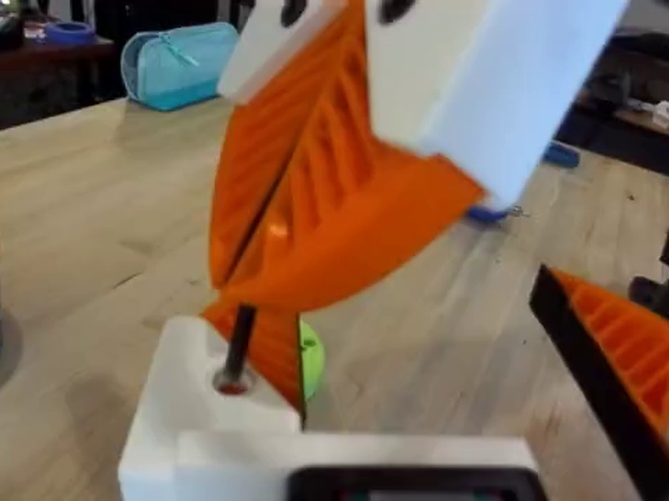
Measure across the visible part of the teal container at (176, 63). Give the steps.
Actual size ≈ 10.5 cm
Opposite edges: (176, 29), (186, 104)
Size in the image = √((186 - 176)² + (104 - 29)²) = 76 px
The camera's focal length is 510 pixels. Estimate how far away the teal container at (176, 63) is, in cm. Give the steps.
Depth = focal length · actual size / size in the image = 510 · 10.5 / 76 = 70.5 cm
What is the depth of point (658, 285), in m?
0.503
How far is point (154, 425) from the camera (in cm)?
11.3
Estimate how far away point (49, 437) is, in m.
0.298
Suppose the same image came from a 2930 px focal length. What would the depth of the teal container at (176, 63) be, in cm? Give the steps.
Depth = focal length · actual size / size in the image = 2930 · 10.5 / 76 = 404.8 cm
